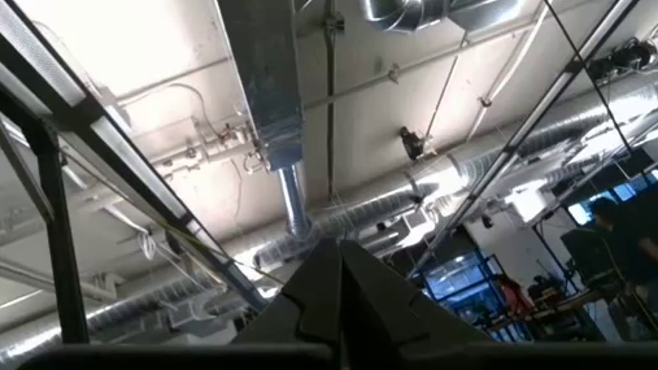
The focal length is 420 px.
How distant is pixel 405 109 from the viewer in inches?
107.03

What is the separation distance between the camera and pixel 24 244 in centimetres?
229.7

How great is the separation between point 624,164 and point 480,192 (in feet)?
5.21

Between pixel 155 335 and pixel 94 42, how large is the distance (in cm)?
264.5

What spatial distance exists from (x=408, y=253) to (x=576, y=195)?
1766 millimetres

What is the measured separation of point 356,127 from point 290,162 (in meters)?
0.68

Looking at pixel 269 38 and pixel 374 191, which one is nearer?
pixel 269 38

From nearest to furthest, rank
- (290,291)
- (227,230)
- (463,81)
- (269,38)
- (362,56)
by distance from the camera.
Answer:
(290,291), (269,38), (362,56), (463,81), (227,230)

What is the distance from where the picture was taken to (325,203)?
10.953 feet

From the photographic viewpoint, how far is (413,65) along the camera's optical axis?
92.90 inches

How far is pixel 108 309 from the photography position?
3009 millimetres

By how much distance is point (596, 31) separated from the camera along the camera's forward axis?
233.8cm

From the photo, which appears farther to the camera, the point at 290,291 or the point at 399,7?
the point at 399,7

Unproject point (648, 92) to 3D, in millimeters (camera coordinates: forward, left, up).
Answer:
(3248, -2366, 685)

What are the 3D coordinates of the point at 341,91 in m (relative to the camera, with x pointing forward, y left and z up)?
(2.294, -0.067, 0.507)

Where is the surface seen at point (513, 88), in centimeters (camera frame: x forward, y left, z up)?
(299.6, -127.6, 66.8)

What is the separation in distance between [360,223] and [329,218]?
338 millimetres

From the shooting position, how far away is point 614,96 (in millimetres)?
3204

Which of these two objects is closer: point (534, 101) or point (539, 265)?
point (534, 101)

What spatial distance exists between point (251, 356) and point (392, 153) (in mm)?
3144

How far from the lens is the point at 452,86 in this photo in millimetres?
2694

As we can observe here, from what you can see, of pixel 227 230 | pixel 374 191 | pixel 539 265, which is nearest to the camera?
pixel 227 230

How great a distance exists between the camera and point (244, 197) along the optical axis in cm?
275.4
